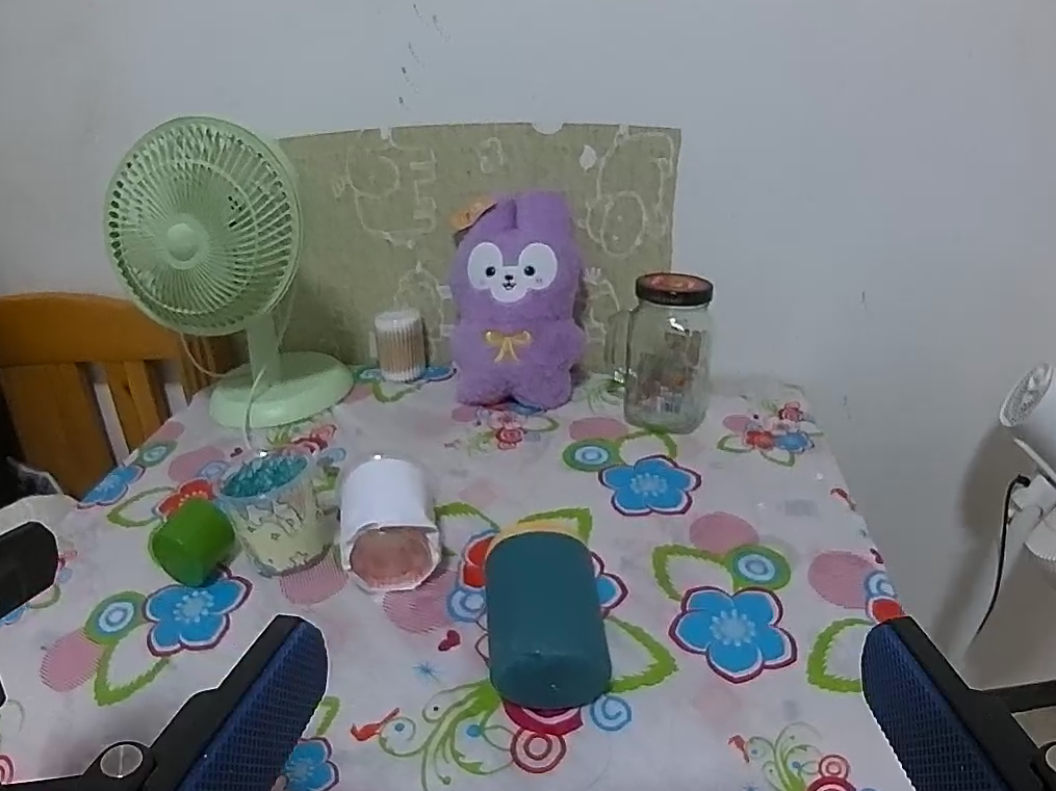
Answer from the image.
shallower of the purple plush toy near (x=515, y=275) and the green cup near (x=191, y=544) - the green cup
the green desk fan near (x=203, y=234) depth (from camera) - 0.478 m
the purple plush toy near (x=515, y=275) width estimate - 0.123 m
